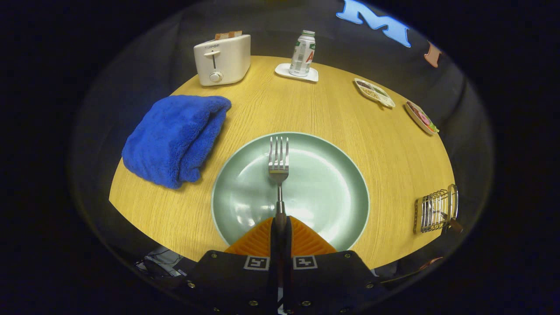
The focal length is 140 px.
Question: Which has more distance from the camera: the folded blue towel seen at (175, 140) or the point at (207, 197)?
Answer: the point at (207, 197)

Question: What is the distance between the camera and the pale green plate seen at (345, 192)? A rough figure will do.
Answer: ~183mm

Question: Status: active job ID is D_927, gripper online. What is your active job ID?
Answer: D_927

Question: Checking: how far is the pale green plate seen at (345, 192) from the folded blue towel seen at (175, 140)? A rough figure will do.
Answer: ~240mm

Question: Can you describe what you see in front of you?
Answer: I see a wooden table with a green plate in front of me, a fork held over it, a blue towel, a white toaster and some smaller items around the edge.

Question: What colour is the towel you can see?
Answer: Bright blue

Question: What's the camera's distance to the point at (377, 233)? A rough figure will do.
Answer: ~163mm

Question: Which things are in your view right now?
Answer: A fork, a plate, a towel, a toaster, a can or bottle on a small white stand, a wire rack and a few small items.

